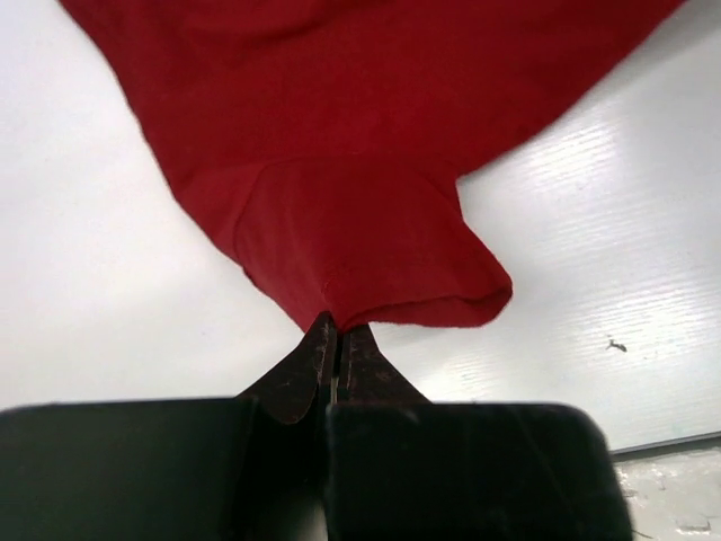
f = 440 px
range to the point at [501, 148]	30.0 cm
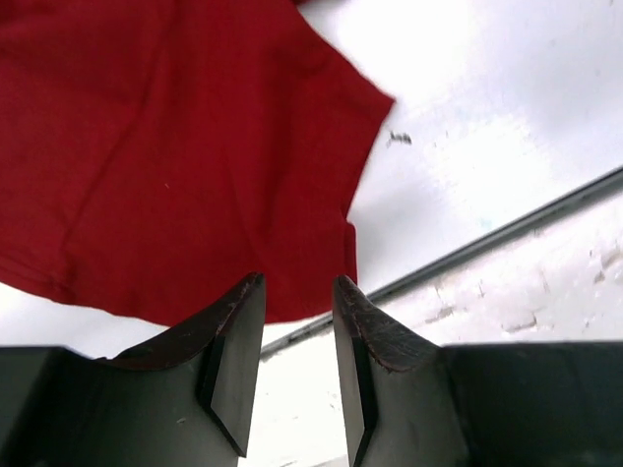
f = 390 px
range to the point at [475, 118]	19.6 cm
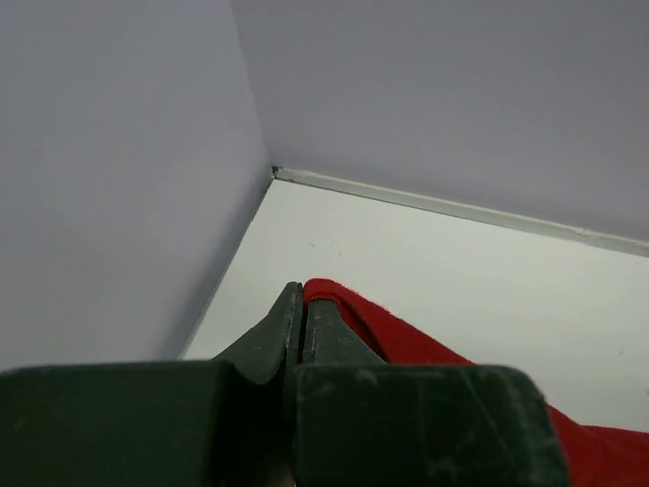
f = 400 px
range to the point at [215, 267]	70.9 cm
